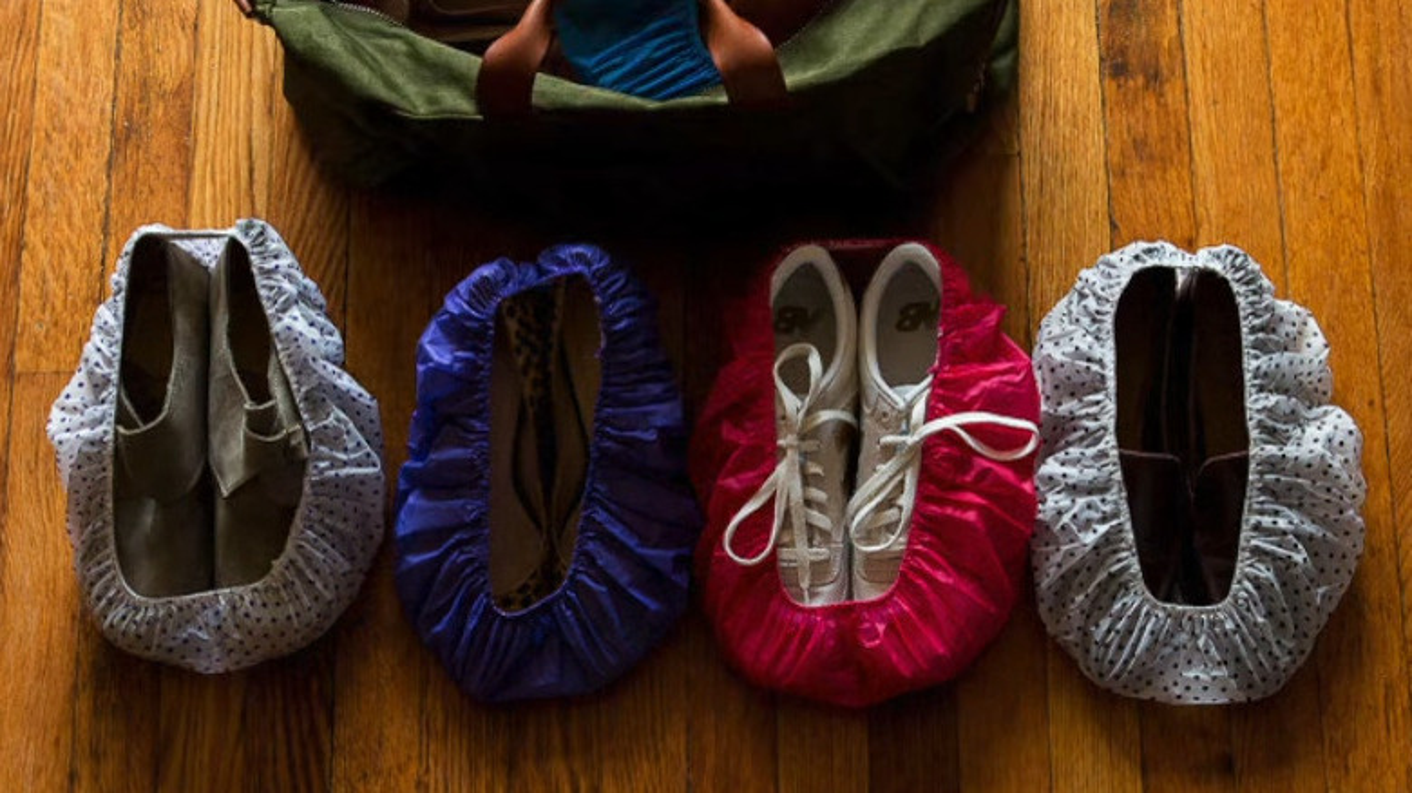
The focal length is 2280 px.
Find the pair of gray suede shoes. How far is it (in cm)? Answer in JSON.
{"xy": [200, 426], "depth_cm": 147.4}
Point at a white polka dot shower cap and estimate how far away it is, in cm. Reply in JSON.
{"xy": [1271, 522], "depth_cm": 143.8}
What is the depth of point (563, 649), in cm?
145.5
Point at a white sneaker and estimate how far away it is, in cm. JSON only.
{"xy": [810, 429], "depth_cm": 147.0}
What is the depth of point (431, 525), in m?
1.460
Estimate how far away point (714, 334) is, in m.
1.539
